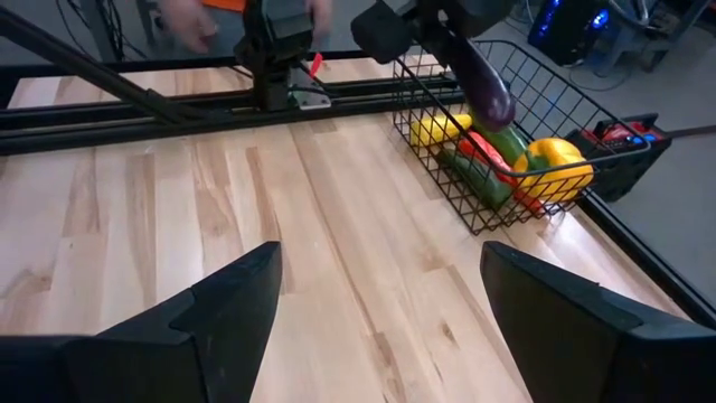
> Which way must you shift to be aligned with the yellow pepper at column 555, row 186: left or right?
right
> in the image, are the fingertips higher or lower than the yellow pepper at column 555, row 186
lower
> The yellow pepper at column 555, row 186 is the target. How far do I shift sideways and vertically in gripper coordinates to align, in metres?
0.235 to the right and 0.086 down
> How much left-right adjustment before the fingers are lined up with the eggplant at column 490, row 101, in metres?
0.123 to the right
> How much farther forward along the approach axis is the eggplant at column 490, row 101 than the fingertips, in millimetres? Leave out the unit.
275
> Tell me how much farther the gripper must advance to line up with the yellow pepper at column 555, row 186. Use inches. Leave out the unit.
12.9
